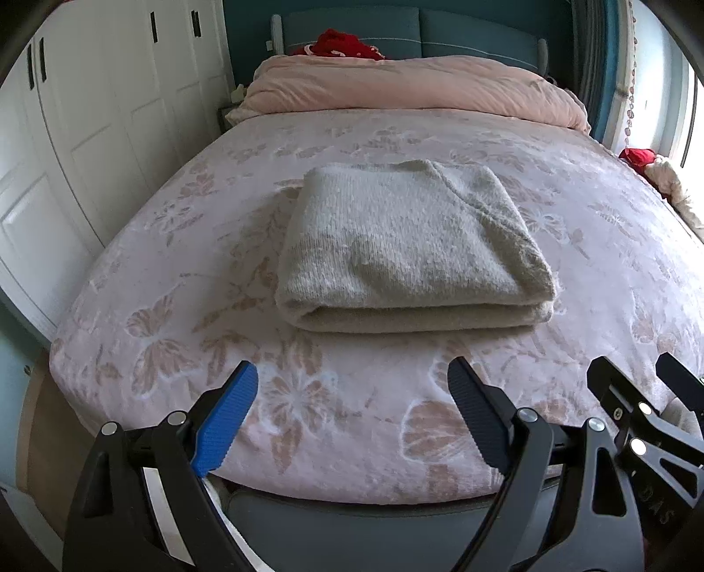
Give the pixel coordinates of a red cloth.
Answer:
[347, 44]

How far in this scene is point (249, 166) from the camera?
1.560ft

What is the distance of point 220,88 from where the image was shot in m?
1.362

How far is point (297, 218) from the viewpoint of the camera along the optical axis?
231 mm

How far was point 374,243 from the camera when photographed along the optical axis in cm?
20.1

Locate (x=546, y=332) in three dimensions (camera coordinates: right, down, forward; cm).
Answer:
(18.4, 4.2, 20.3)

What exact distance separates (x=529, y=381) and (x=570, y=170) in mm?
670

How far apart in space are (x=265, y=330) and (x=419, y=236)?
0.152 metres

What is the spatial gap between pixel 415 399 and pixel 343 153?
47.2cm

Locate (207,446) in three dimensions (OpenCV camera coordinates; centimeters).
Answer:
(-4.3, 4.8, 6.2)

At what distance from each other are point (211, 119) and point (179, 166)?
48.7 centimetres

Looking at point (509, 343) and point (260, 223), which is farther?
point (260, 223)

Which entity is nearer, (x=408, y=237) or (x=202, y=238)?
(x=408, y=237)

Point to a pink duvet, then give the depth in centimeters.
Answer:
(405, 88), 76.7 centimeters

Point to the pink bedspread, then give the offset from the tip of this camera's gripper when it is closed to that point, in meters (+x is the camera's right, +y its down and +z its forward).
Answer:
(145, 273), offset (-0.274, -0.054, 0.154)

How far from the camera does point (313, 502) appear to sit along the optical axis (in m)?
0.155

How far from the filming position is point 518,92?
831 millimetres

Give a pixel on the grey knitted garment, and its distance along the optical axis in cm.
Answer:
(405, 247), 20.2 cm

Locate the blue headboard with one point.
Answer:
(462, 31)

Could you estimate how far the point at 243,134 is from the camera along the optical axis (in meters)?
0.661

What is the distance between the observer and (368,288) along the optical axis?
0.192 metres

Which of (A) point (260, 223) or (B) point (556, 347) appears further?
(A) point (260, 223)
